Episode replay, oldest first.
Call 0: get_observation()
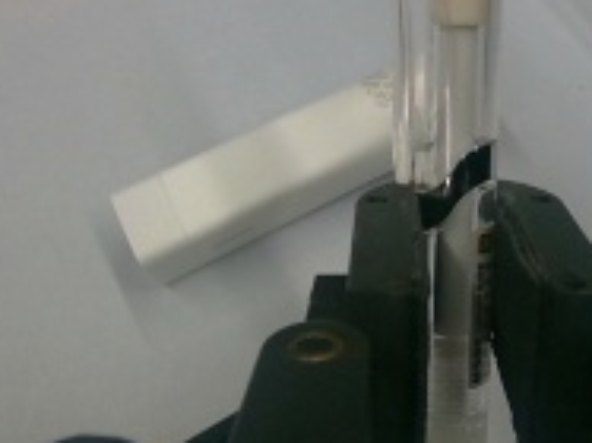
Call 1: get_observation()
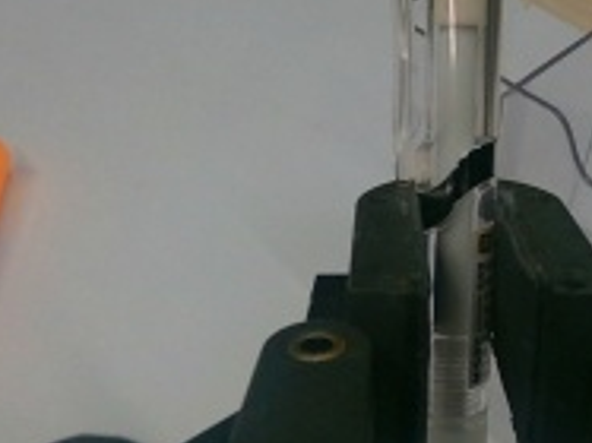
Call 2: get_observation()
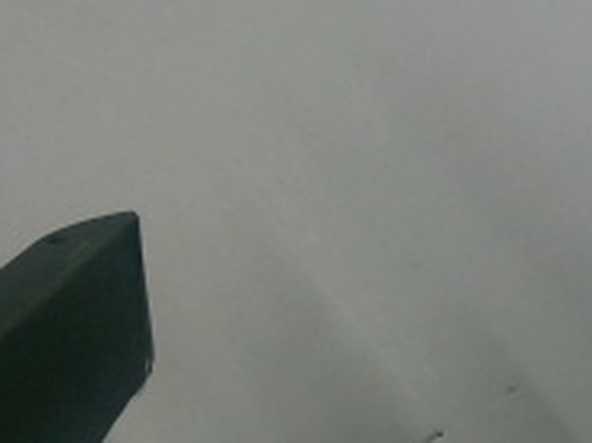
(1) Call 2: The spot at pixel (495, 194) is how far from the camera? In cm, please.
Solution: 15.7 centimeters.
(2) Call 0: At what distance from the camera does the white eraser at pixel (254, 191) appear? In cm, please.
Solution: 15.8 centimeters.
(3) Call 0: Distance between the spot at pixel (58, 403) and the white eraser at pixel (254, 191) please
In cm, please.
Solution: 6.5 centimeters.
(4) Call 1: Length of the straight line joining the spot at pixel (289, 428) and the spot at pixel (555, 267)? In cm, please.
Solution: 3.6 centimeters.
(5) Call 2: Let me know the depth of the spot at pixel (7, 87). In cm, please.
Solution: 19.3 centimeters.
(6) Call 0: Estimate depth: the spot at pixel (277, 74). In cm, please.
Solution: 19.3 centimeters.
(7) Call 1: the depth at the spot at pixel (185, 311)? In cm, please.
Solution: 25.8 centimeters.
